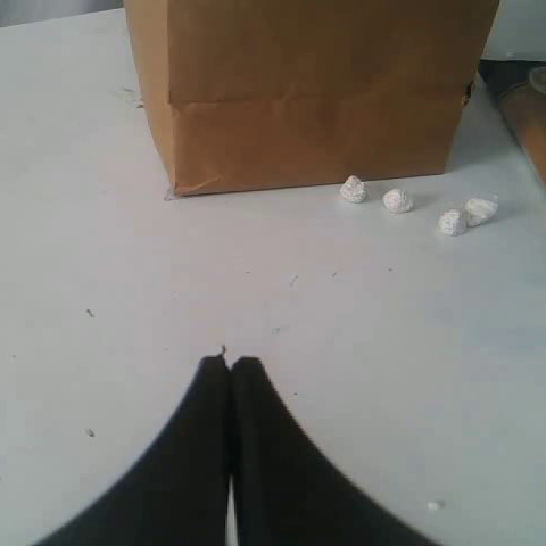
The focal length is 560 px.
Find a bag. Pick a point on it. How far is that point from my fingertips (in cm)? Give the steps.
Where the fingertips would meet: at (230, 397), depth ≈ 12.0 cm
Bag: at (269, 93), depth ≈ 35.8 cm
Forward = object depth - fingertip depth = 35.8 - 12.0 = 23.8 cm
Right of the fingertips ≈ 2.8 cm
Down from the fingertips ≈ -13.0 cm
Total distance = √(forward² + right² + down²) = √(23.8² + 2.8² + (-13.0)²) = 27.3 cm
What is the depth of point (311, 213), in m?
0.401
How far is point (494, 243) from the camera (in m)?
0.378
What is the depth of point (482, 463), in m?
0.256
